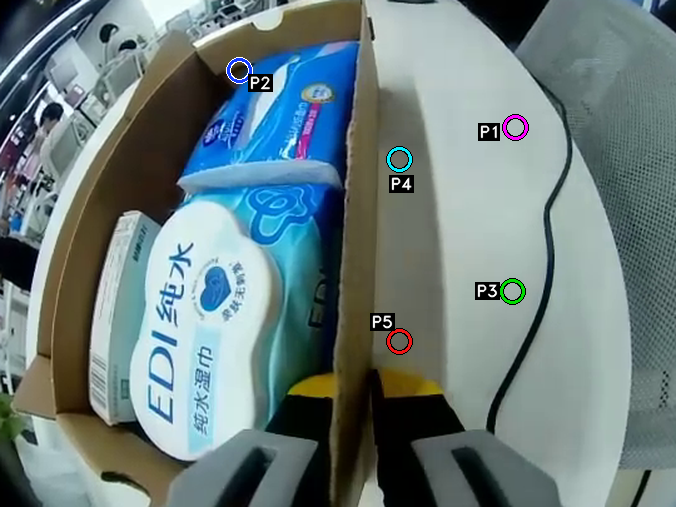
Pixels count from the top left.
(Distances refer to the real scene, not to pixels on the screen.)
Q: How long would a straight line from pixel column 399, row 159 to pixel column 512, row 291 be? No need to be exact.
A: 11 cm
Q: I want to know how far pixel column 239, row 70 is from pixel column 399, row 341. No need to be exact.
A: 24 cm
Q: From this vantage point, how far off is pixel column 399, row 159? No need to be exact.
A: 16 cm
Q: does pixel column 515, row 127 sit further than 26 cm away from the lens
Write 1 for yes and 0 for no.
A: 0
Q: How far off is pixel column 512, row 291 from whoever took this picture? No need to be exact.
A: 11 cm
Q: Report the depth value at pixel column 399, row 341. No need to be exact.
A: 12 cm
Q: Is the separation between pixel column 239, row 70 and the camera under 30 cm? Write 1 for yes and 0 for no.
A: 1
